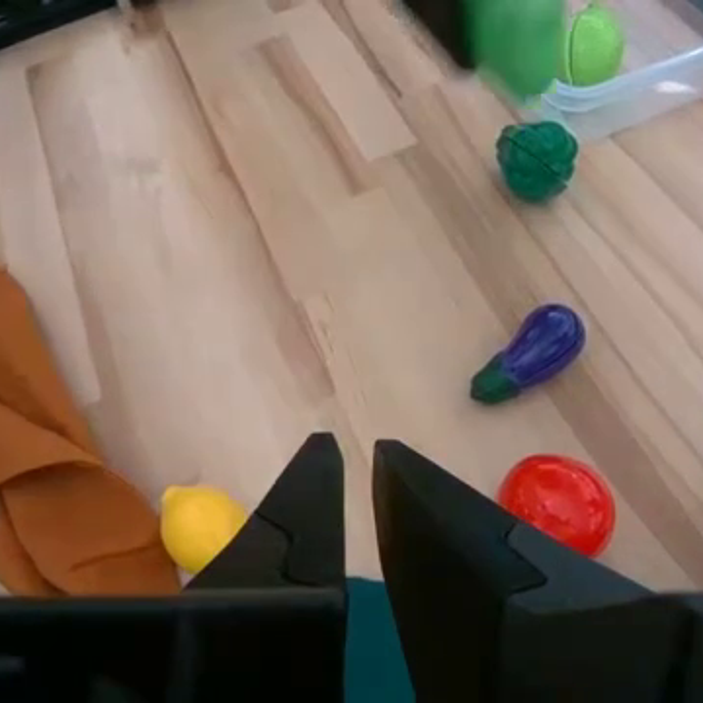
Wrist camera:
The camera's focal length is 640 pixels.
On the wrist cam picture, the red tomato is away from where the fingers aim, vertically, by 11.2 cm down.
In the wrist view, the vertical jog that puts the tool tip in line with the yellow lemon is 13.4 cm down.
The yellow lemon is positioned to the gripper's left.
In the gripper's forward direction, the gap from the tips to the red tomato measures 16.8 cm.
The lateral shift required before the jaws line up with the red tomato is 11.8 cm right.
Along the gripper's pointing direction, the yellow lemon lies ahead of the fingertips by 18.0 cm.
